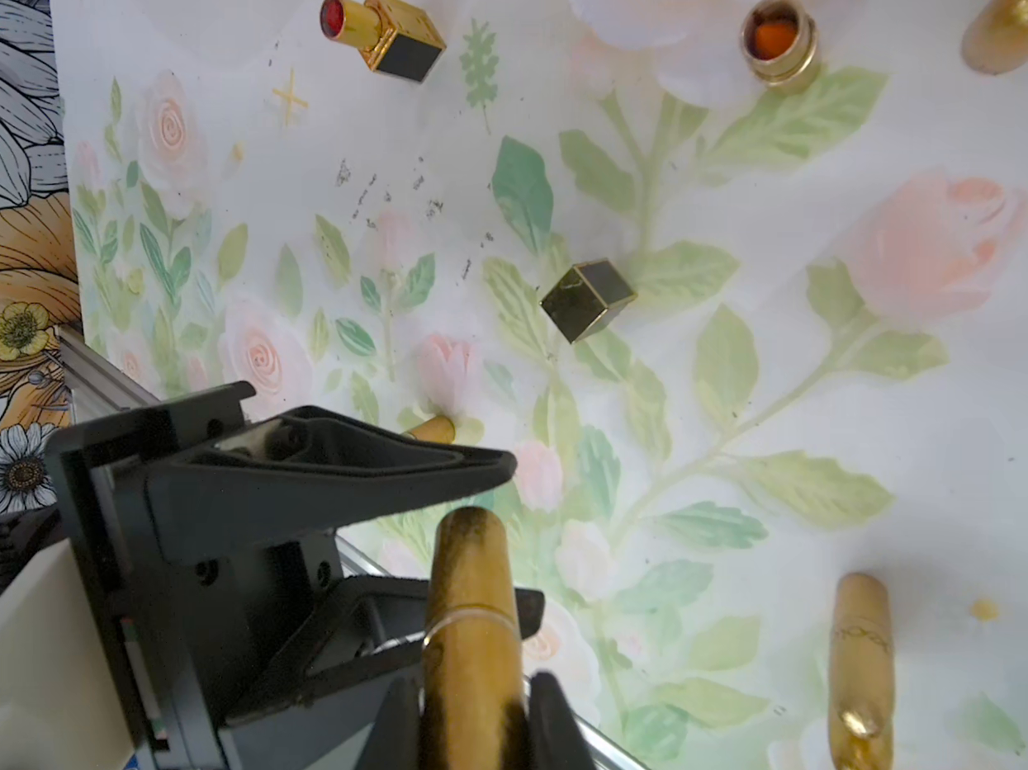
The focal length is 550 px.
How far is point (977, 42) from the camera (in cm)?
17.2
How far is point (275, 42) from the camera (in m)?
0.343
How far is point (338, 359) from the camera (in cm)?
37.7
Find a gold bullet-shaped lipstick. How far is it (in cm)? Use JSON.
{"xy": [384, 25], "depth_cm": 25.3}
